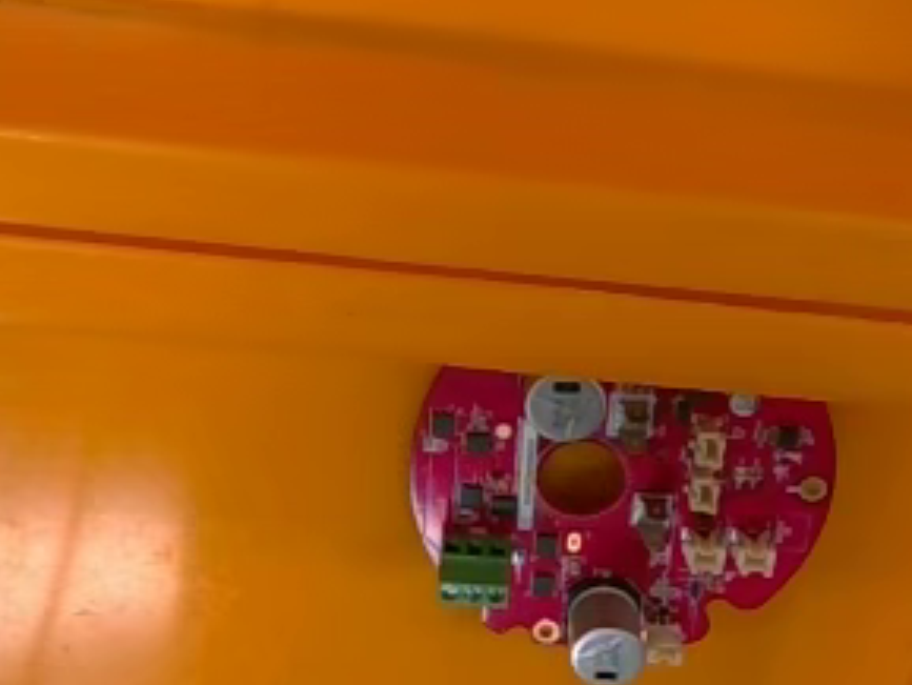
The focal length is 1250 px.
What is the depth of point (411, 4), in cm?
23.7
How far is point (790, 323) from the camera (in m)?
0.196
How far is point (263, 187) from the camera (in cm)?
17.9
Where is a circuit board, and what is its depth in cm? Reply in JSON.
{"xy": [509, 509], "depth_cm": 27.3}
